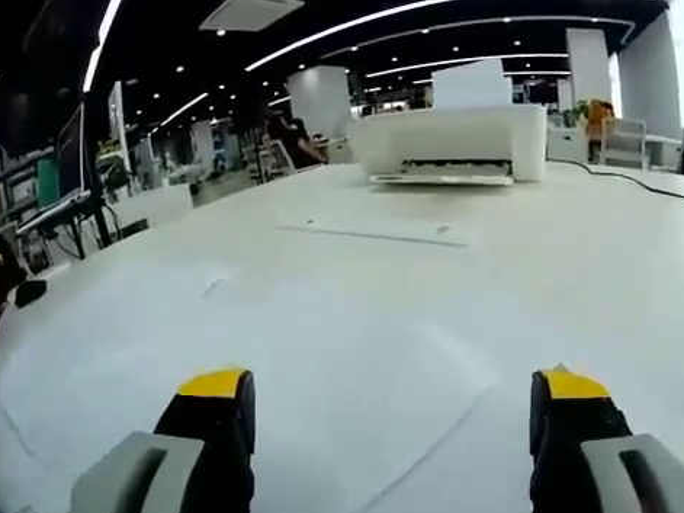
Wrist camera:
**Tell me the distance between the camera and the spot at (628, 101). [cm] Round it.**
Estimated at 314 centimeters.

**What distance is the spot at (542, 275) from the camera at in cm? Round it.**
20 centimeters.

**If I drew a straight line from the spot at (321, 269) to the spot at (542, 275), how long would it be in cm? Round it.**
It comes to 20 centimeters.

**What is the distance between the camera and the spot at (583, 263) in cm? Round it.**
Its depth is about 20 centimeters.

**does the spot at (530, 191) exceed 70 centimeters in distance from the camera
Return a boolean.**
false

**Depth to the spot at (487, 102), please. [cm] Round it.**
67 centimeters or so.

